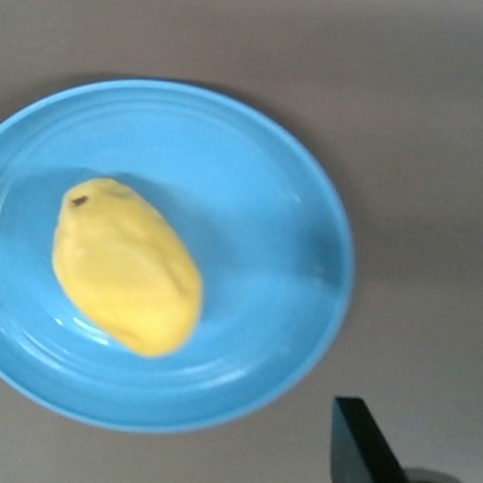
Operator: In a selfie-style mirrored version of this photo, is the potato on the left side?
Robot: no
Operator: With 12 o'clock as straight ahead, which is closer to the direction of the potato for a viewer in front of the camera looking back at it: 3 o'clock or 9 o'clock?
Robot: 3 o'clock
